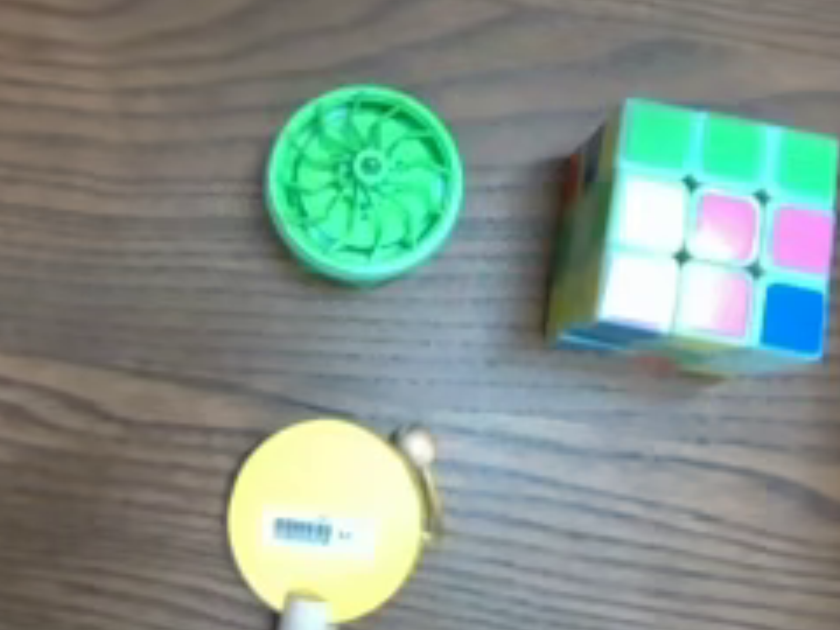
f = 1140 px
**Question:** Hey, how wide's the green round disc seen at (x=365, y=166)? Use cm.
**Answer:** Maybe 5.1 cm.

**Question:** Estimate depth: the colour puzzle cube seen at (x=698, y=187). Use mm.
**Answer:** Looks like 273 mm.

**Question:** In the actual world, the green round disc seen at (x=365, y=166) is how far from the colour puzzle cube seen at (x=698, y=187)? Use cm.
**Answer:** Straight line: 8.5 cm.

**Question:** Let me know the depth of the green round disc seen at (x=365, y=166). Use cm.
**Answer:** 29.8 cm.

